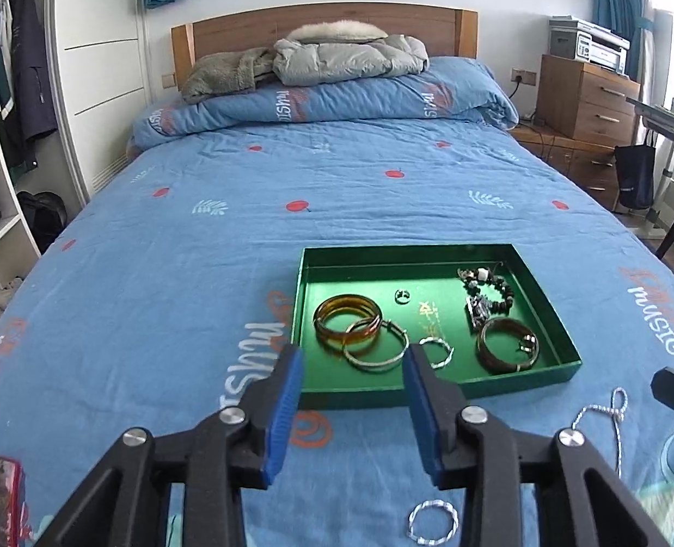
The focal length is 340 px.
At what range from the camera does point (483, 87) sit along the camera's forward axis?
1.092m

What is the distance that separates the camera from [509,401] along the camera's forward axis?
11.11 inches

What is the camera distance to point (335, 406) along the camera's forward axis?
0.289 m

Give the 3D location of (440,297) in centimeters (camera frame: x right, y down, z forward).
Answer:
(12.9, 3.1, 40.4)

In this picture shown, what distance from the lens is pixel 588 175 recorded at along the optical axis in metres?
1.394

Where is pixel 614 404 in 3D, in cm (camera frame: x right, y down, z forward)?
(30.1, 14.8, 25.0)

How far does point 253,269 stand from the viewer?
1.531 feet

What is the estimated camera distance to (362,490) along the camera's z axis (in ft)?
0.766

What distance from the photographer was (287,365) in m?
0.107

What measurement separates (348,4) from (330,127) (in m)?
0.802

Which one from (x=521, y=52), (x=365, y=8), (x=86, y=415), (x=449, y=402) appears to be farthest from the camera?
(x=521, y=52)

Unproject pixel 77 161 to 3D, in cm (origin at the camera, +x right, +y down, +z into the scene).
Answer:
(-107.7, -44.9, 101.1)

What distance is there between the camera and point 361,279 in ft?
1.438

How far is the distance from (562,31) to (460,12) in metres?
0.599

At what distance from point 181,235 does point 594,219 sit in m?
0.841

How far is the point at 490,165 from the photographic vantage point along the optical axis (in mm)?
792

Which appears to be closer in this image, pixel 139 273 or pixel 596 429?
pixel 596 429

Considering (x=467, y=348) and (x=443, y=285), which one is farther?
(x=443, y=285)

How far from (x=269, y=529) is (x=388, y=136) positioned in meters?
1.004

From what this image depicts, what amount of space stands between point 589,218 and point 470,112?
2.552 feet

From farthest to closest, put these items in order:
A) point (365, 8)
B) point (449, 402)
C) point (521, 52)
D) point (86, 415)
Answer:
point (521, 52) > point (365, 8) > point (86, 415) > point (449, 402)

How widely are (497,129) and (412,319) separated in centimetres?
113.0
